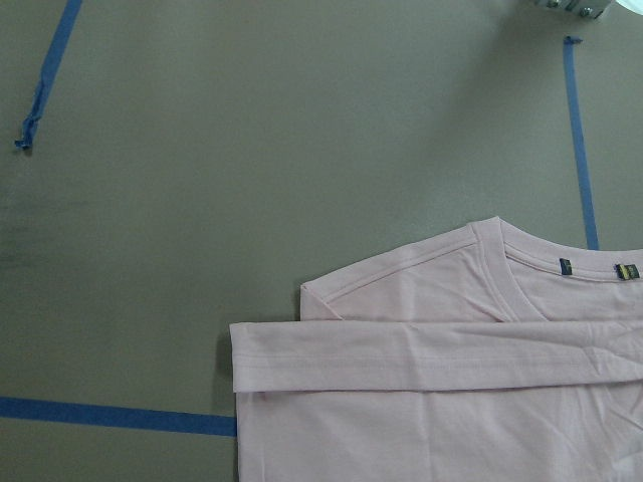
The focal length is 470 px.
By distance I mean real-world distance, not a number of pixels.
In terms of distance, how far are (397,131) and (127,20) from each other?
21.1 centimetres

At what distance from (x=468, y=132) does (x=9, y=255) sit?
0.320 meters

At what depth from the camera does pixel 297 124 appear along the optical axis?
333 millimetres

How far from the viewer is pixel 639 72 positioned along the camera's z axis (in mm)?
422

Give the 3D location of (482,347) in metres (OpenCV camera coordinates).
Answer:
(0.103, 0.067, 0.301)

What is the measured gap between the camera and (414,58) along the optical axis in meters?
0.375

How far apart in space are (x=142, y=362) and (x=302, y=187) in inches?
5.80

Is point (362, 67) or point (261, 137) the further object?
point (362, 67)

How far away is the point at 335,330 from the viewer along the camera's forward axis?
0.284 meters

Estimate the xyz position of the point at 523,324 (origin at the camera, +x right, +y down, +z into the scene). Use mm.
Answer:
(135, 54, 312)

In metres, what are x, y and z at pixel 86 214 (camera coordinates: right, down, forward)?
(-0.142, -0.018, 0.282)

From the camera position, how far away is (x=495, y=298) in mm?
317

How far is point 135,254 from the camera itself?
0.280m

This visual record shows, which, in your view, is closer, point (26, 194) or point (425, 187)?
point (26, 194)

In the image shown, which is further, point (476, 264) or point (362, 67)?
point (362, 67)

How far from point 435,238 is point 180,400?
0.630 ft

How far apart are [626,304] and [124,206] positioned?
0.350m

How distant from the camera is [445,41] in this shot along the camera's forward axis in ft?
1.273

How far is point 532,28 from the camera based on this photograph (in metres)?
0.414

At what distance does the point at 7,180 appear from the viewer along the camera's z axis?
0.280 m

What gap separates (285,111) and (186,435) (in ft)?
0.720

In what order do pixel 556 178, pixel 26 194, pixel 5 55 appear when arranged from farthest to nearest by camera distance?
pixel 556 178
pixel 5 55
pixel 26 194

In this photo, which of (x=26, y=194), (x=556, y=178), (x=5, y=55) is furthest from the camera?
(x=556, y=178)
